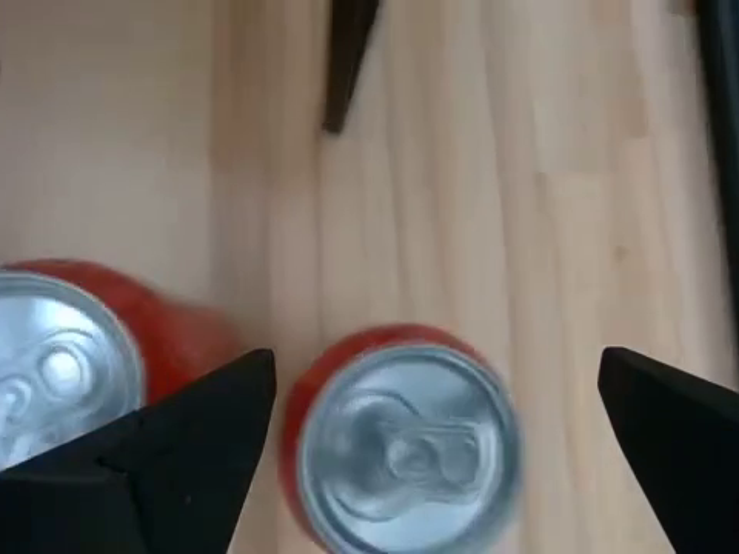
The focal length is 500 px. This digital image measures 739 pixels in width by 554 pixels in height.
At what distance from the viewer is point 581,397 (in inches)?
9.90

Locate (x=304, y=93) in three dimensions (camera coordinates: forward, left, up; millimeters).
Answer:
(253, 33, 93)

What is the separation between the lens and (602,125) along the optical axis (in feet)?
0.894

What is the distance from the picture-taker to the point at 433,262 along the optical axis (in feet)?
0.821

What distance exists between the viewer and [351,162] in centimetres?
25.2

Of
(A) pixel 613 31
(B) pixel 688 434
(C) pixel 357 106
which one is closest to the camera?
(B) pixel 688 434

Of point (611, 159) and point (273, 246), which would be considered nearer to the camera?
point (273, 246)

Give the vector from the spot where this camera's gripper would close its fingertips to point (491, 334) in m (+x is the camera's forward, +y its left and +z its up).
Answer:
(0.141, -0.045, -0.011)

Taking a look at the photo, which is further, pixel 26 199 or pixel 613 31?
pixel 613 31

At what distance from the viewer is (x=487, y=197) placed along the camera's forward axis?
0.258 meters

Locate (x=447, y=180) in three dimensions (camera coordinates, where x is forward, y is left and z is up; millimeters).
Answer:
(257, -41, 50)

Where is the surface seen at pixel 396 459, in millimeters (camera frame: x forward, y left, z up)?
(118, -7, -43)

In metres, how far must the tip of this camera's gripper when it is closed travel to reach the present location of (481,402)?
0.026

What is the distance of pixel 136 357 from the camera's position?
0.115 m

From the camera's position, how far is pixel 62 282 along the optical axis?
4.47 inches

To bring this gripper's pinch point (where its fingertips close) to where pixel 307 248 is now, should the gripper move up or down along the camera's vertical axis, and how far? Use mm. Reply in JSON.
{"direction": "up", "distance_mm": 32}

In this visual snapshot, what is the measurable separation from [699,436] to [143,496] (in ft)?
0.261

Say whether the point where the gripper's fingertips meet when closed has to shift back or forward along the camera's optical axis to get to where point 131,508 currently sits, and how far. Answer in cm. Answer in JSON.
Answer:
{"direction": "back", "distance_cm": 4.8}

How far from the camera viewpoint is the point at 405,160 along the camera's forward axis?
255 millimetres

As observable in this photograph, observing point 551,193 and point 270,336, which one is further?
point 551,193

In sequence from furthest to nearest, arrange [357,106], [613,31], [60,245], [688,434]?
[613,31] → [357,106] → [60,245] → [688,434]

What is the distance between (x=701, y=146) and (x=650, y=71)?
0.175 feet

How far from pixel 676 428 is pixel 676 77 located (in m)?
0.282

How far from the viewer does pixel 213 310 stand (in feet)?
0.770

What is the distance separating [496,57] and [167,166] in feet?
0.594

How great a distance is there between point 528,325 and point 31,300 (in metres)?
0.211
